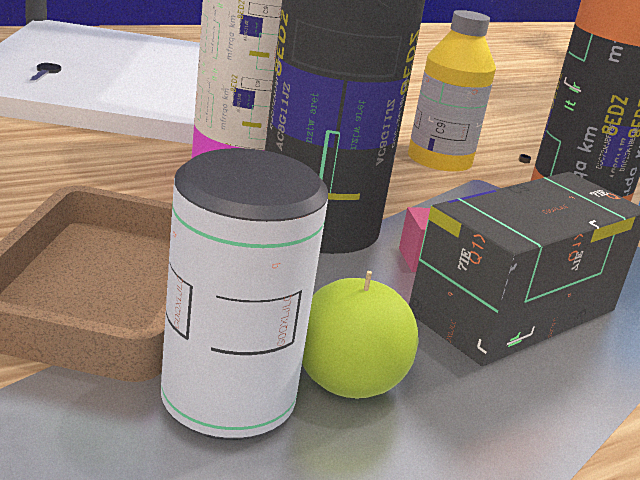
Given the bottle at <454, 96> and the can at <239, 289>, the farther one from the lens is the bottle.
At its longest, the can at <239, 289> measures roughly 5.2 inches.
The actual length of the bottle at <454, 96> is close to 5.2 inches.
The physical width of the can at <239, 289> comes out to 2.5 inches.
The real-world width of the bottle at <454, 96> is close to 2.2 inches.
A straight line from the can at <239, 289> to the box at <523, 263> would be 6.8 inches long.
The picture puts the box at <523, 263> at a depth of 17.6 inches.
